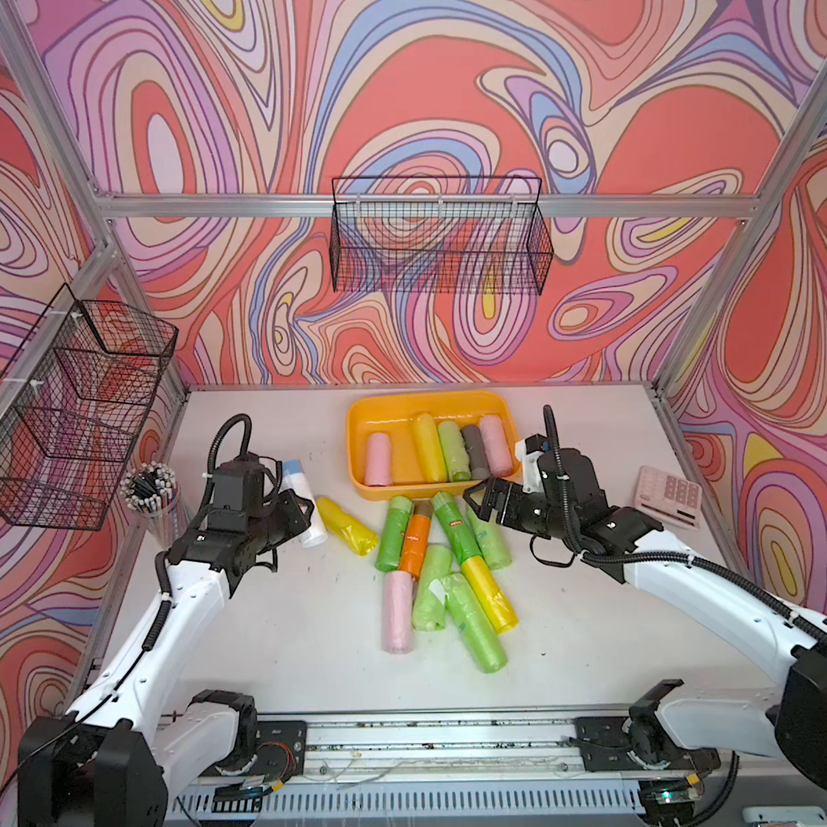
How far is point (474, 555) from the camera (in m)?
0.908
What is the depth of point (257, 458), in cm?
77.2
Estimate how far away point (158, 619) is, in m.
0.478
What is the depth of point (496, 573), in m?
0.915
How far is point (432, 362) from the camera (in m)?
1.215
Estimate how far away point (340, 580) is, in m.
0.917
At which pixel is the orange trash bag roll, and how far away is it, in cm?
(411, 560), 91.9 cm
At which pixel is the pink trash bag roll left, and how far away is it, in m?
(398, 587), 0.868 m
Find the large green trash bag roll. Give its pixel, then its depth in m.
(481, 641), 0.814 m
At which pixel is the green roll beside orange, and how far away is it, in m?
(395, 528), 0.948 m
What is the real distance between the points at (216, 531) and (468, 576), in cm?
45.5
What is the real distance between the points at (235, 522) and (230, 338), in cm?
65.0
